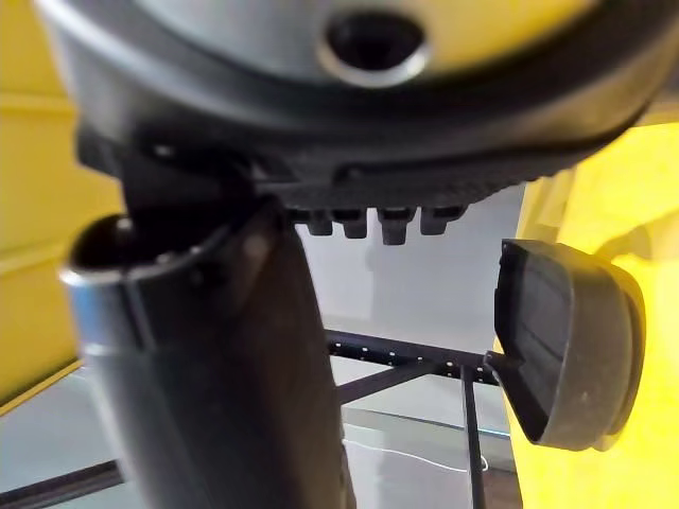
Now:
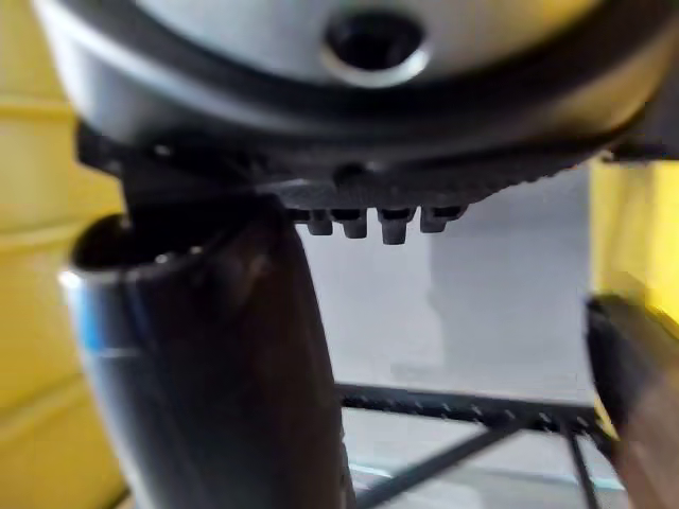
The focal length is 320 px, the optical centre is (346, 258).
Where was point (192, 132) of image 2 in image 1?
on the gripper
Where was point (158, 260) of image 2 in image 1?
on the gripper
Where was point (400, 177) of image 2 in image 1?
on the gripper
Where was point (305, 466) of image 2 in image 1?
on the gripper
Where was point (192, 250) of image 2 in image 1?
on the gripper
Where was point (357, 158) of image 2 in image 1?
on the gripper
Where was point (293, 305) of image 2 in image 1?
on the gripper
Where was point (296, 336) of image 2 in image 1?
on the gripper
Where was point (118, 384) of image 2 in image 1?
on the gripper
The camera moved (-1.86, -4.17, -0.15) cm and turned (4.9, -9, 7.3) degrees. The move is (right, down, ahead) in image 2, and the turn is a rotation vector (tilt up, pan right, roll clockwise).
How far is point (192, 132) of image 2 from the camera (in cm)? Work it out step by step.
Same point in image 1: it moves with the camera, so can't triangulate
Depth ≈ 6.1 cm
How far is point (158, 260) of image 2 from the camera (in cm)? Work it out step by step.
Same point in image 1: it moves with the camera, so can't triangulate
Depth ≈ 4.8 cm
